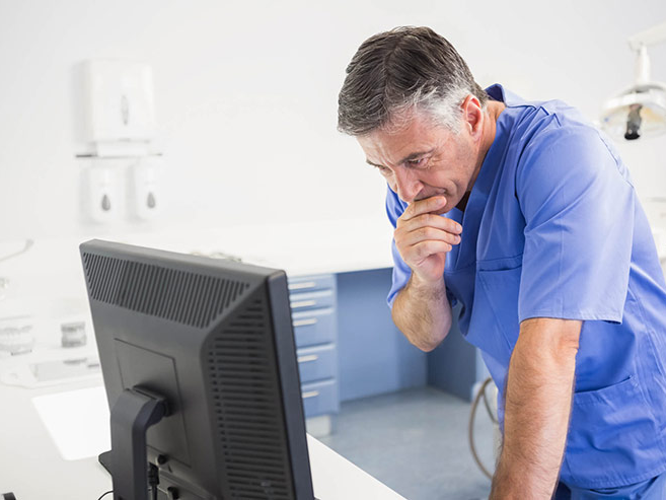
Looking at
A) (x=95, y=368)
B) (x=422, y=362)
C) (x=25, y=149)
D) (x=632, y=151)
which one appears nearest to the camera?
(x=95, y=368)

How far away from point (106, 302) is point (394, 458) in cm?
261

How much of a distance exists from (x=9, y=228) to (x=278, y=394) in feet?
10.4

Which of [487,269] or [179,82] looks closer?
[487,269]

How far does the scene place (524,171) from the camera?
117 cm

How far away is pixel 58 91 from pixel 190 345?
3.12m

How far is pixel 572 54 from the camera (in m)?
5.16

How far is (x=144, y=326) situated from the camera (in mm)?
914

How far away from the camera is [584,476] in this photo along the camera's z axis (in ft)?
4.22

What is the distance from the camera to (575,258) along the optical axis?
41.9 inches

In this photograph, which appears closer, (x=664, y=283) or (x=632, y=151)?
(x=664, y=283)

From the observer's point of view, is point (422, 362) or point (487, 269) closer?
point (487, 269)

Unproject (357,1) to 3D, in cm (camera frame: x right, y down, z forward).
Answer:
(14, -144, 432)

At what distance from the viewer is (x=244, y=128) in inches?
161

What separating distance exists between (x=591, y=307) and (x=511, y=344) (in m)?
0.27

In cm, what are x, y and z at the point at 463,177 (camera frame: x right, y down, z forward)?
(23, -13, 129)

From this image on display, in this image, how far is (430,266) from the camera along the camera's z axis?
139 cm

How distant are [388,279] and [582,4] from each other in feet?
8.29

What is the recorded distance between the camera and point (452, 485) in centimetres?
310

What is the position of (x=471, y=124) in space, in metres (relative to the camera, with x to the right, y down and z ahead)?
(0.24, -0.21, 1.26)

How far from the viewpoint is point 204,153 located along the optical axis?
3.98m

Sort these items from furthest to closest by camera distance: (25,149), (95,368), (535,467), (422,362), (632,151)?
(632,151) → (422,362) → (25,149) → (95,368) → (535,467)

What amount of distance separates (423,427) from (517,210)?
2.73 m
